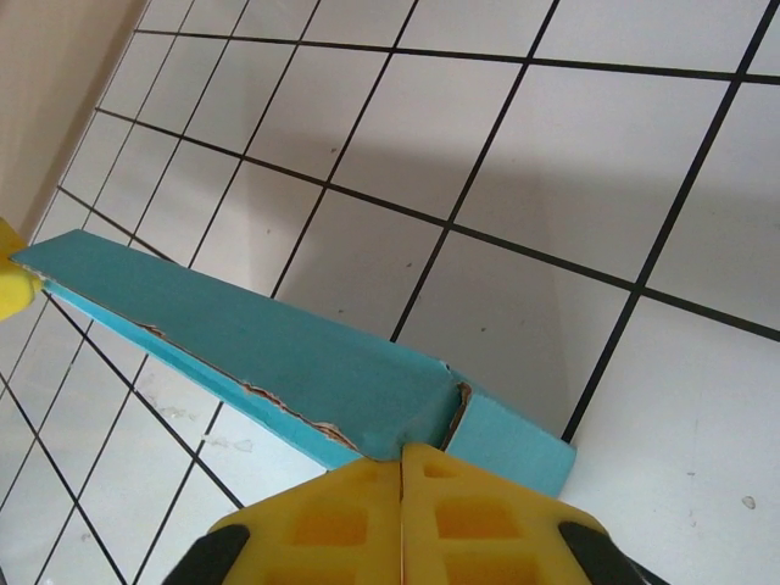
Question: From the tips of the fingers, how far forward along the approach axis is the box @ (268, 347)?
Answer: about 39 millimeters

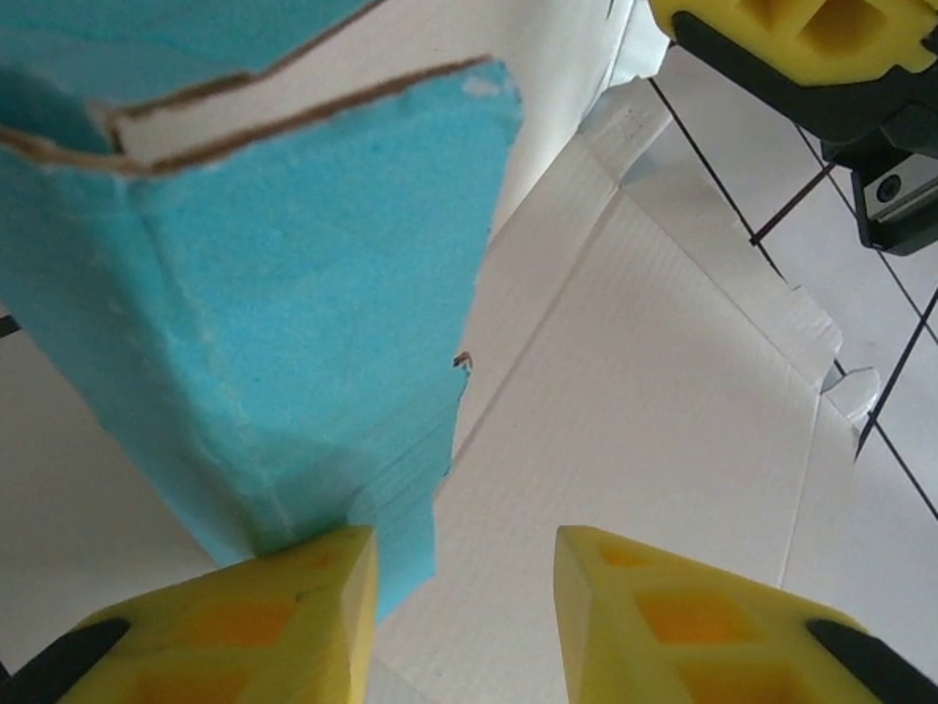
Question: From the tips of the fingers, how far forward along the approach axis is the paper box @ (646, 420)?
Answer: about 112 millimeters

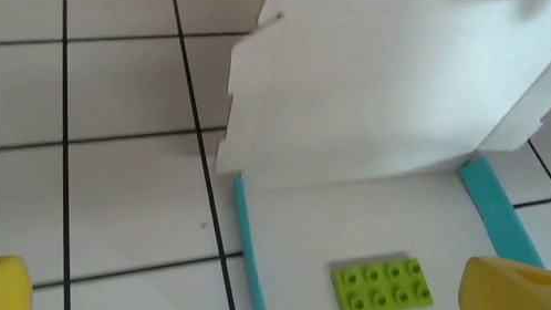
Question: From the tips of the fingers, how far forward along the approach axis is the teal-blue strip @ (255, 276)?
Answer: about 140 millimeters

